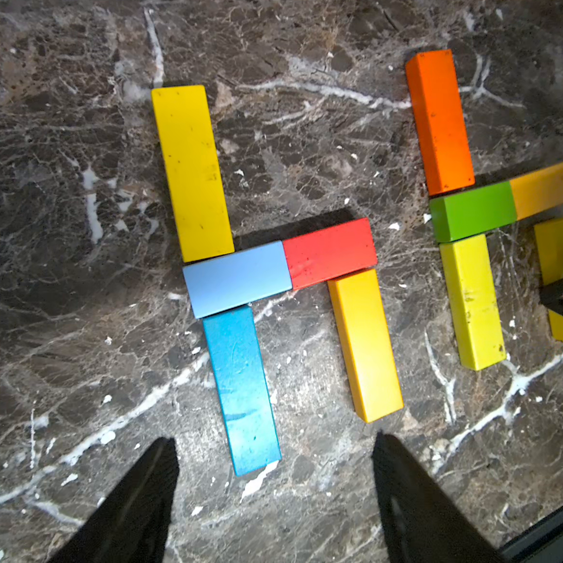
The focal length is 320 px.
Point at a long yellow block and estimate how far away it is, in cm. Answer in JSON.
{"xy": [360, 319], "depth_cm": 20.8}
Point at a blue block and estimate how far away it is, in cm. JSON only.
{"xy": [231, 337], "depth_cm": 18.8}
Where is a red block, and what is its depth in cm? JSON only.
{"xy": [334, 251], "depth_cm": 20.3}
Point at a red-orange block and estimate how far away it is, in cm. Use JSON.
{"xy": [437, 110], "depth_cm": 22.2}
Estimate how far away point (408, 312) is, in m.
0.236
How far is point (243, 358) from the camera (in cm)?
19.0
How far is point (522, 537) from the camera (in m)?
0.261
